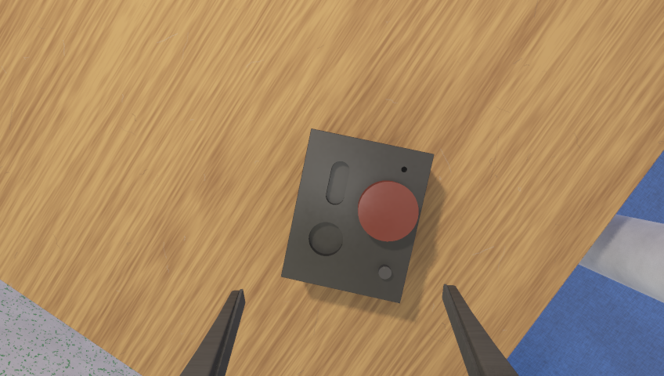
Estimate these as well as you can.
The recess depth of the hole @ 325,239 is 0.8 centimetres.
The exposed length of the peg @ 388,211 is 2.0 centimetres.
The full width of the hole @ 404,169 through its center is 0.5 centimetres.
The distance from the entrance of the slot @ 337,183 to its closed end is 0.8 centimetres.
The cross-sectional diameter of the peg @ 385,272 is 1.1 centimetres.
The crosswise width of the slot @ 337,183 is 1.6 centimetres.
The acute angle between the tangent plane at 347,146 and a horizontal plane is 0 deg.
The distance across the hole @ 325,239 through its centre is 3.0 centimetres.
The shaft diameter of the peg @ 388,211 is 4.8 centimetres.
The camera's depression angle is 85 deg.
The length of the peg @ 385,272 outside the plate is 0.7 centimetres.
